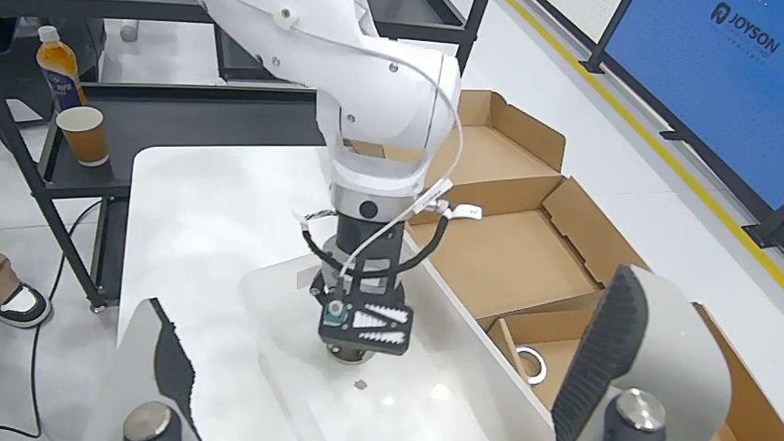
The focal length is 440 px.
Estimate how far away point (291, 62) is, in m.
0.297
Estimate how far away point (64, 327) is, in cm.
102.5
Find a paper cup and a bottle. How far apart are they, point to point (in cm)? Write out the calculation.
Paper cup: at (84, 128), depth: about 76.9 cm
Bottle: at (56, 57), depth: about 77.5 cm
Gap across the image: about 15.2 cm
Depth gap = 77.5 - 76.9 = 0.6 cm
Total distance = sqrt(gap across the image^2 + depth gap^2) = sqrt(15.2^2 + 0.6^2) = 15.2 cm
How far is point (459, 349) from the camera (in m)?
0.461
